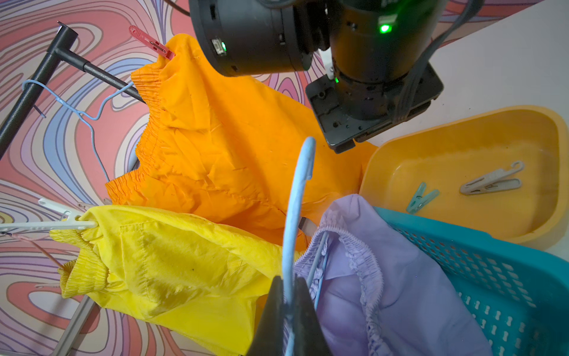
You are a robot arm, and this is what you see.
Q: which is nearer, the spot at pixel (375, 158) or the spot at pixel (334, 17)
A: the spot at pixel (334, 17)
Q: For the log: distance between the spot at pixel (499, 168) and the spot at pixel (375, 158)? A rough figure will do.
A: 174 millimeters
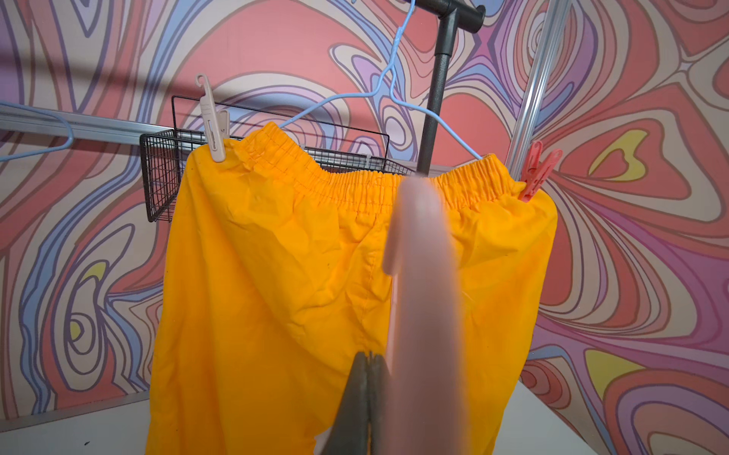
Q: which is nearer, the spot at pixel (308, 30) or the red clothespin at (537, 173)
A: the red clothespin at (537, 173)
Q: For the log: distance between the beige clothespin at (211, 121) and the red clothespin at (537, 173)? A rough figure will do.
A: 317 millimeters
